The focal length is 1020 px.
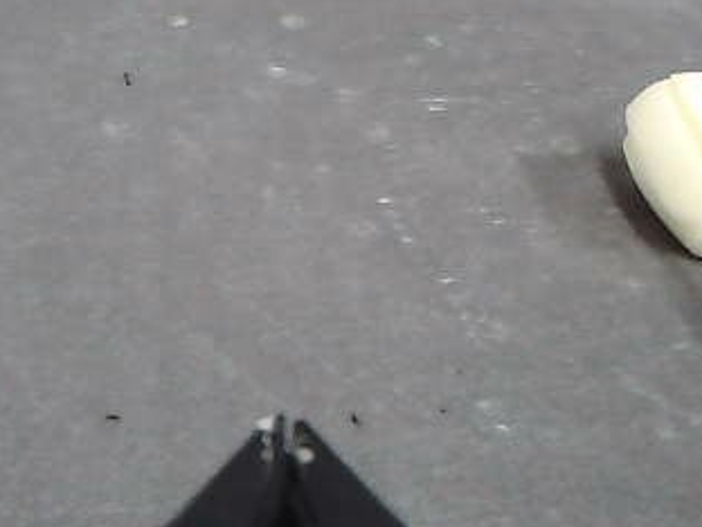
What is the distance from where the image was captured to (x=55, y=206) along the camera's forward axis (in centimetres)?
39.2

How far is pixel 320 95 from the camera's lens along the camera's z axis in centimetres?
49.5

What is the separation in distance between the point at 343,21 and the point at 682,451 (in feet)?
1.13

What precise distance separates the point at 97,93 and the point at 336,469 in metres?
0.40

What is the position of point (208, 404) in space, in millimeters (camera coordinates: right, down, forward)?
(-43, 43, 307)

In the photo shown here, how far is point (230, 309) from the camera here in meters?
0.35

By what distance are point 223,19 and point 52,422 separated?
12.90 inches

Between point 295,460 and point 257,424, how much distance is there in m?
0.19

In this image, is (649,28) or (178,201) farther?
(649,28)

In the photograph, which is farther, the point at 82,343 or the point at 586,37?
the point at 586,37

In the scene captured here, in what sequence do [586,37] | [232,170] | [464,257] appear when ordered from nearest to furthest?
[464,257], [232,170], [586,37]

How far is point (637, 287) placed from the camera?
0.38 meters

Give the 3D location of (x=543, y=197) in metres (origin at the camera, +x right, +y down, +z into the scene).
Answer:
(0.080, -0.028, 0.431)

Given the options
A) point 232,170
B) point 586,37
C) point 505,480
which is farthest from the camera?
point 586,37

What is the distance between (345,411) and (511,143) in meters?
0.20

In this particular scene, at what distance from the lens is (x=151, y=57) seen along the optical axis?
0.52 m

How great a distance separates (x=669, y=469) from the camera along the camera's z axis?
30.5 cm

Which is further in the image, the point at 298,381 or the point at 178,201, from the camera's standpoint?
the point at 178,201

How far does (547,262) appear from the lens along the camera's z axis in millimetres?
390

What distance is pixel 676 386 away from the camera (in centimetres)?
33.6

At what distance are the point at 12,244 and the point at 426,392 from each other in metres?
0.16

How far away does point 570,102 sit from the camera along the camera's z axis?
51.2cm

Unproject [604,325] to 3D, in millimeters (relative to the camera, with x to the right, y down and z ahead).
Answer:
(87, 21, 360)
